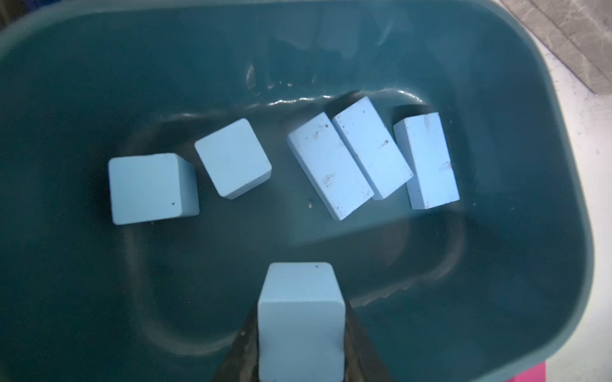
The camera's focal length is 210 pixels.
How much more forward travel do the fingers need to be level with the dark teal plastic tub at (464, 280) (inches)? 1.5 inches or so.
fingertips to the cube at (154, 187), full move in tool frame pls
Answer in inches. Using the gripper's own axes, the move from the fingertips to the cube at (154, 187) is 2.8 inches left, 1.6 inches up and 1.2 inches forward.
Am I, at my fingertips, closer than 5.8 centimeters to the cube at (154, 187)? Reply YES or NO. NO
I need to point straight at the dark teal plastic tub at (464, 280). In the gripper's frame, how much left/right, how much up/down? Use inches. It's 4.2 inches right and 1.1 inches down in the gripper's frame.
